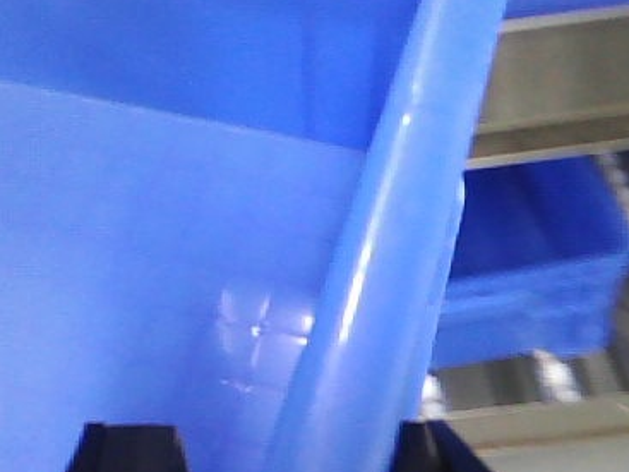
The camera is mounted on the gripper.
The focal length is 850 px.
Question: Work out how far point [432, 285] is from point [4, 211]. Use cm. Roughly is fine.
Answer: 24 cm.

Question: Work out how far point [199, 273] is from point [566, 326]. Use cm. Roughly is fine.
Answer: 70 cm.

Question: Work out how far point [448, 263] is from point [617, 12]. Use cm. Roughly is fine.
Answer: 36 cm.

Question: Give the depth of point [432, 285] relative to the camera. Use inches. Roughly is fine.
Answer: 5 in.

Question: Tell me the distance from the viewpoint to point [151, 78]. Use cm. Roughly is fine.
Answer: 33 cm.

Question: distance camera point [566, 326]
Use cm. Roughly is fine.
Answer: 93 cm.

